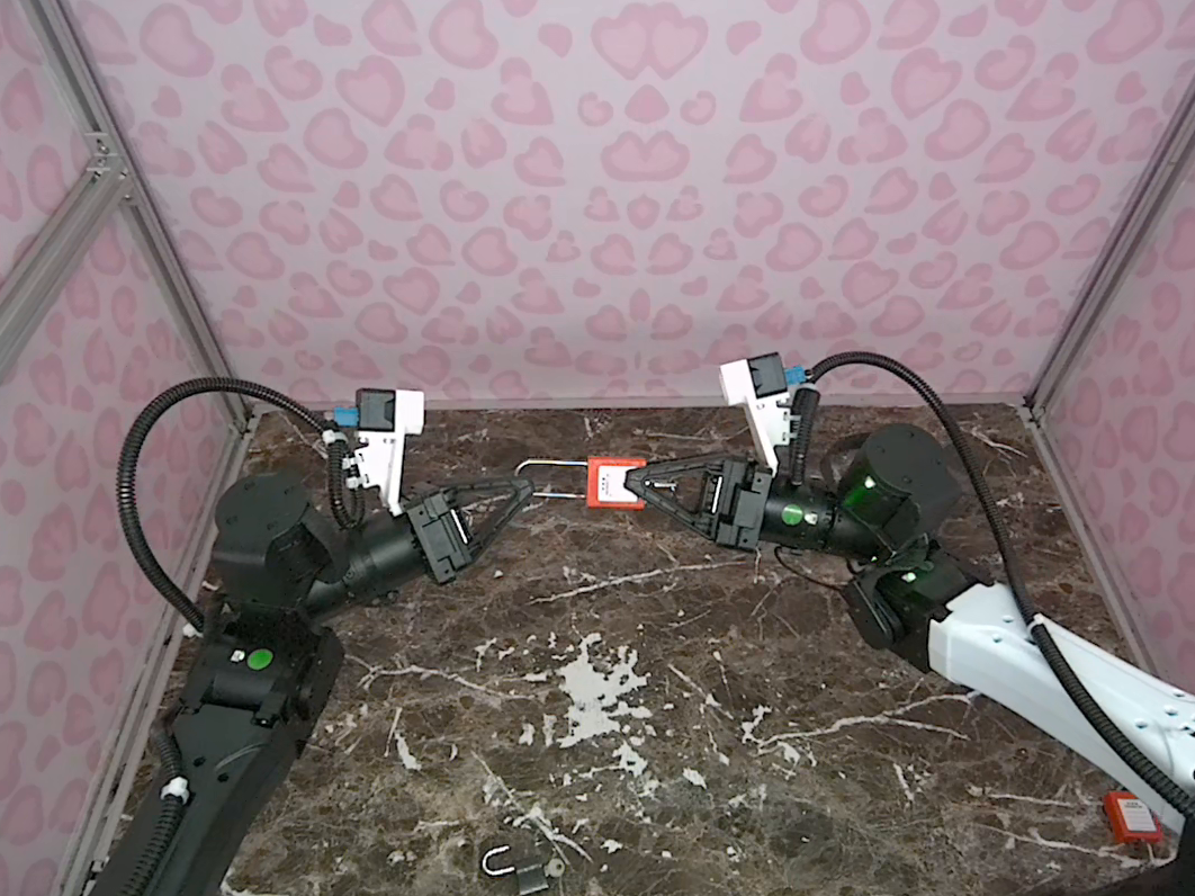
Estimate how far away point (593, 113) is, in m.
0.95
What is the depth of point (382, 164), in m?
0.98
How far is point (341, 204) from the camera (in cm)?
101.8
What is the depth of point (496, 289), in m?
1.11
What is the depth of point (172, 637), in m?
1.03
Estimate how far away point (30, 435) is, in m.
0.84
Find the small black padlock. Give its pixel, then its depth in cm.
(531, 879), 81.0 cm
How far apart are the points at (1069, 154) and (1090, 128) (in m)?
0.03
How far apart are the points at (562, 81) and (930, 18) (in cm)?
38.9
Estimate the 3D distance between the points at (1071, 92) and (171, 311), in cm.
110.2
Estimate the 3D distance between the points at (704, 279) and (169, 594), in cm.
78.4
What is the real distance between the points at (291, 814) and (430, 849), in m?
0.15
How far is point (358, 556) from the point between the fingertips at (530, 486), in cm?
14.1
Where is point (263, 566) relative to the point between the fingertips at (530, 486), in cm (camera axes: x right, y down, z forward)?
-14.8, 4.6, -15.2
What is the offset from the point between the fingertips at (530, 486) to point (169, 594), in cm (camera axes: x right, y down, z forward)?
-22.3, 6.8, -11.5
